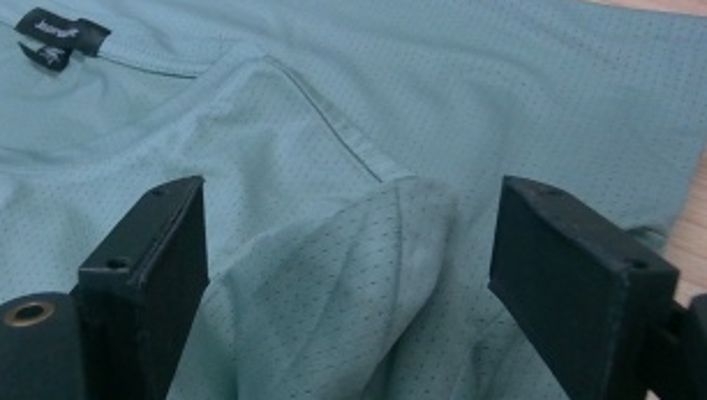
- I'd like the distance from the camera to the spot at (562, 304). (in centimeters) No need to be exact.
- Approximately 8 cm
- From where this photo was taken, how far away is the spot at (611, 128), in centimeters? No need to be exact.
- Approximately 17 cm
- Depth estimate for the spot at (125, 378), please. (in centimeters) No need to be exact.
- Approximately 7 cm
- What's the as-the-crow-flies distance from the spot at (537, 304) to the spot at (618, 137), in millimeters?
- Approximately 109 mm
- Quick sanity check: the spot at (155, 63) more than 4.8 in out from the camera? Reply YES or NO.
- YES
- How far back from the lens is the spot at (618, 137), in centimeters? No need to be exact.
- Approximately 17 cm
